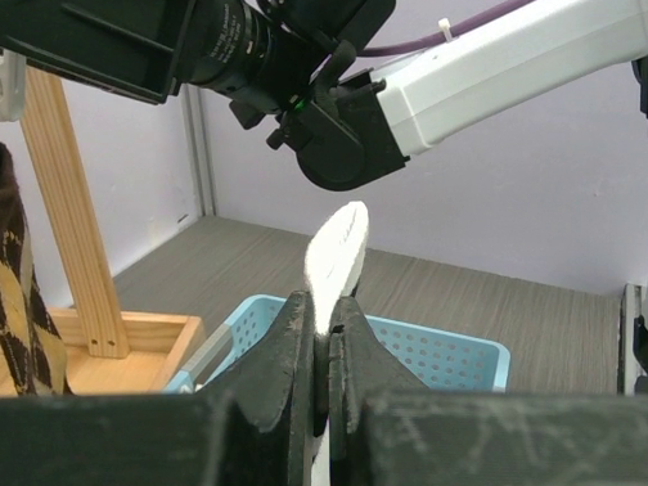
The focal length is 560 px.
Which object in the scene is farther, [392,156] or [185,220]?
[185,220]

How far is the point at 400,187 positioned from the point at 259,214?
0.925ft

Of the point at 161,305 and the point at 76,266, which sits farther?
the point at 161,305

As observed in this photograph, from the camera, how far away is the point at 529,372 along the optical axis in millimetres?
646

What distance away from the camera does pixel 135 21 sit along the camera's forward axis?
24.6 centimetres

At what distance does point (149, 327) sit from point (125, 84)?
0.473 meters

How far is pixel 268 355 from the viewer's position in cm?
9.8

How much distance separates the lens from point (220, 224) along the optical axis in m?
1.012

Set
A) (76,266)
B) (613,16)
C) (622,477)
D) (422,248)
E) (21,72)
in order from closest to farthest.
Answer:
(622,477) → (21,72) → (613,16) → (76,266) → (422,248)

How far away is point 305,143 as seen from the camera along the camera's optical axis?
352mm

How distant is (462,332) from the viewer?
2.352 ft

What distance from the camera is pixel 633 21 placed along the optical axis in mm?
329

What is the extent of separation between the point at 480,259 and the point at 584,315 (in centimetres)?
17.9

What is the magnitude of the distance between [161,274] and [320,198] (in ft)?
0.948

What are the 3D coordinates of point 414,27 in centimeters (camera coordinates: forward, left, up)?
(76.9, -12.7, 30.0)

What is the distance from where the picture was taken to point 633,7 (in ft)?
1.065

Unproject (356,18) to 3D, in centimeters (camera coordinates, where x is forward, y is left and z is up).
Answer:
(33.3, -2.0, 13.5)

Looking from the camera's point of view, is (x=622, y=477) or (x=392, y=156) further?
(x=392, y=156)

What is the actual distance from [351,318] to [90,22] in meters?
0.190

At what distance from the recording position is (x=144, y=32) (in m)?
0.250

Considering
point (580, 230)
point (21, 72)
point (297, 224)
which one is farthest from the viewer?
point (297, 224)

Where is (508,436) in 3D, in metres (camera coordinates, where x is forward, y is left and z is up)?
(0.032, -0.011, -0.011)
